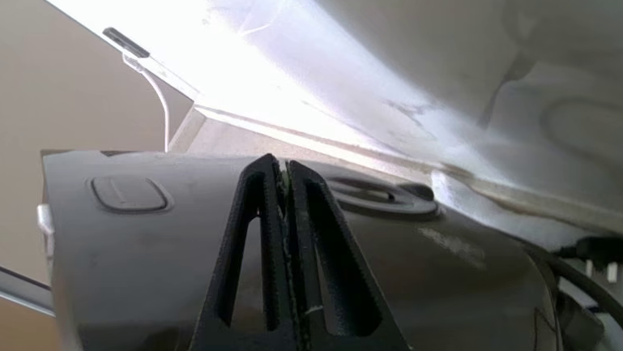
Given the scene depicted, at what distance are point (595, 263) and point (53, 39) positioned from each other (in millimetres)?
1084

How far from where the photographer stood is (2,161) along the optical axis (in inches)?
43.17

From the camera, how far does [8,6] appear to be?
1.035 metres

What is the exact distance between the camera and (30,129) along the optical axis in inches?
43.74

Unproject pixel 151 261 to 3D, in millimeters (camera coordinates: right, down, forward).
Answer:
(-53, 29, 169)

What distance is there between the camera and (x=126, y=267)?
0.164 metres

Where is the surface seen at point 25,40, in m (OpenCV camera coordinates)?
(-0.615, -0.292, 1.067)

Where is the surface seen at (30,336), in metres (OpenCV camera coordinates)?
(-1.541, 0.883, 2.661)

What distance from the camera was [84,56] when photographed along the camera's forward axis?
113.6cm

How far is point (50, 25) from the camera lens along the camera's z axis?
3.563 ft

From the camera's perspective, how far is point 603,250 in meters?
0.445

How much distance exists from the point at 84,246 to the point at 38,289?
46.63 inches

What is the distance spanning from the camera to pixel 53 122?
3.716 feet

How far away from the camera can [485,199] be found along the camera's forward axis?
535 millimetres
